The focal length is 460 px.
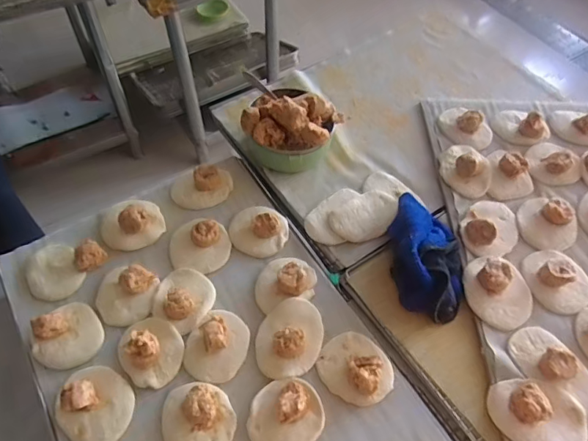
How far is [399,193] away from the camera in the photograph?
0.740 m

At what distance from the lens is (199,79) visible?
2033 millimetres

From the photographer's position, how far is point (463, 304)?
636 millimetres

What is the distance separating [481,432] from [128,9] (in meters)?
1.975

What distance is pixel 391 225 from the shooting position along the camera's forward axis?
68.9 centimetres

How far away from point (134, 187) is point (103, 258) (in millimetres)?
1255

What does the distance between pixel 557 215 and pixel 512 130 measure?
0.655 feet

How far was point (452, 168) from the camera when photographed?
0.771 metres

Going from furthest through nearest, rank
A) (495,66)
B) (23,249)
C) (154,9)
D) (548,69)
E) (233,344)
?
(548,69), (154,9), (495,66), (23,249), (233,344)

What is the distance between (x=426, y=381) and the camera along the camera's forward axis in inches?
23.19

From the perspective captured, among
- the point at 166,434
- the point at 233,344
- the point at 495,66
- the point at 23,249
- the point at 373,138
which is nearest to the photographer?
the point at 166,434

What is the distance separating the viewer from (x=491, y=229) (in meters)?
0.671

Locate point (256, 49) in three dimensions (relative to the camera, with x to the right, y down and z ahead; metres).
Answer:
(-0.167, -0.756, 2.043)

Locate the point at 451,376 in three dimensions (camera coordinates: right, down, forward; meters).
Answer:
(0.199, 0.197, 0.583)

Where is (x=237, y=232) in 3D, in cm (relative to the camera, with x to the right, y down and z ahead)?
(-8.6, 1.8, 69.7)

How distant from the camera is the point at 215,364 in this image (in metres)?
0.586

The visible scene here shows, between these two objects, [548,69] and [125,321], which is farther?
[548,69]

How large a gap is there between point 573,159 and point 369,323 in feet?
1.499

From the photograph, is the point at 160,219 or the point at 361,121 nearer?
the point at 160,219

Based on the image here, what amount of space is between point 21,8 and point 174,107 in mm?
550

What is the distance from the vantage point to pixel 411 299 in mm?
624

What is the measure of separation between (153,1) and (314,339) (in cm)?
97.4

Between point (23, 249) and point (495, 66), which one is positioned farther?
point (495, 66)
